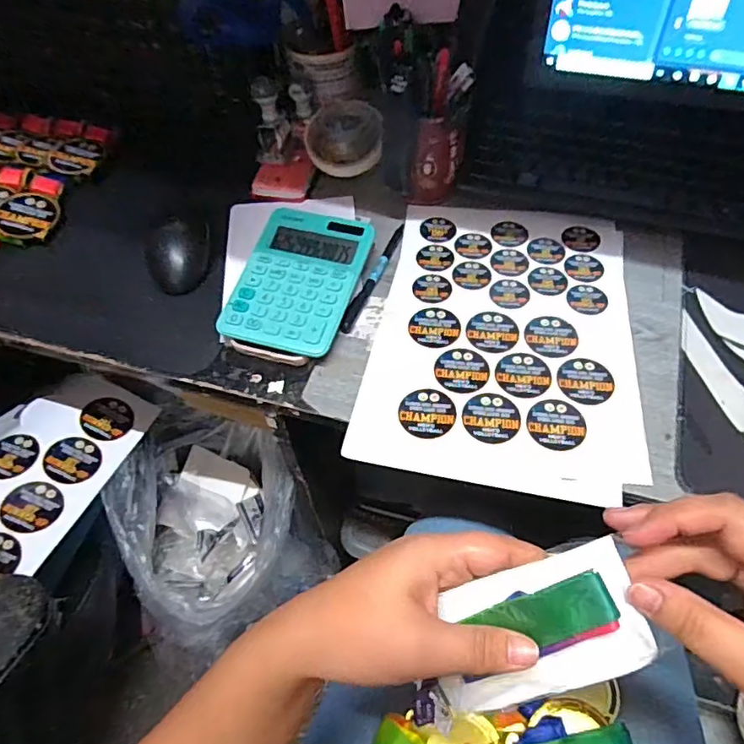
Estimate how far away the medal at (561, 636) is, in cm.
27.0
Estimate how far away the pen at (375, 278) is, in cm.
51.6
